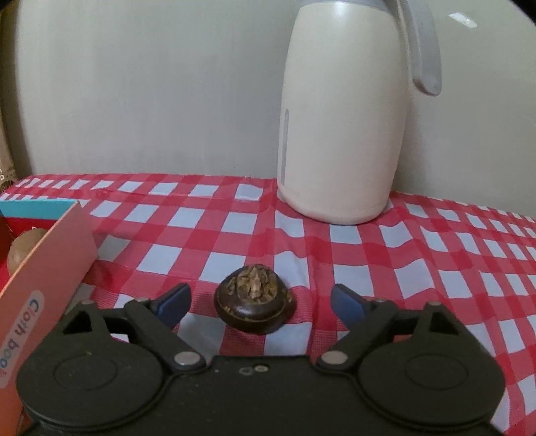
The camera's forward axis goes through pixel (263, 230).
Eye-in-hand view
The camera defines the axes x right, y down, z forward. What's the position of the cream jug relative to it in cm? 6.4, -8.0, 18.1
